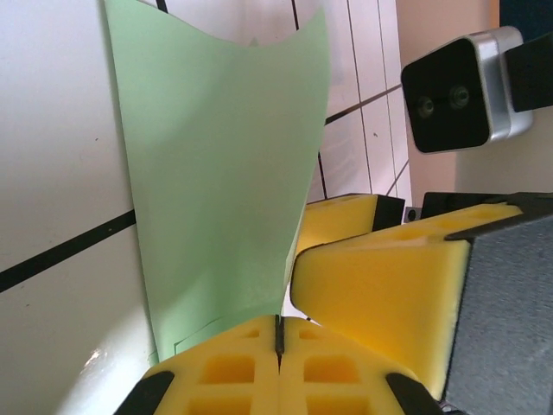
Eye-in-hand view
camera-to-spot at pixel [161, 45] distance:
10.8 cm
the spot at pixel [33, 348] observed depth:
7.7 cm
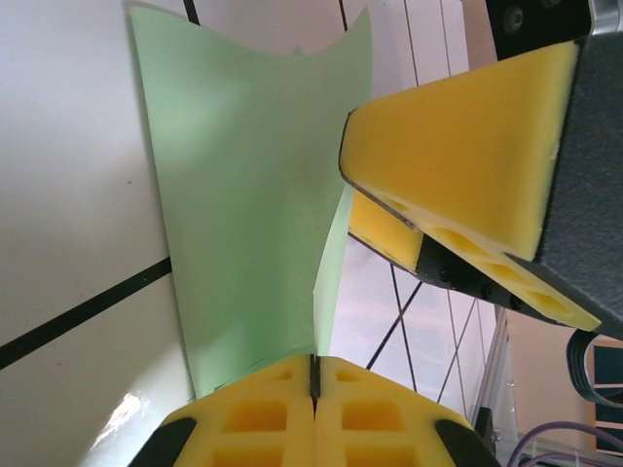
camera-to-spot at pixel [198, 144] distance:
11.1 cm
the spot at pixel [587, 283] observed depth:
6.1 cm
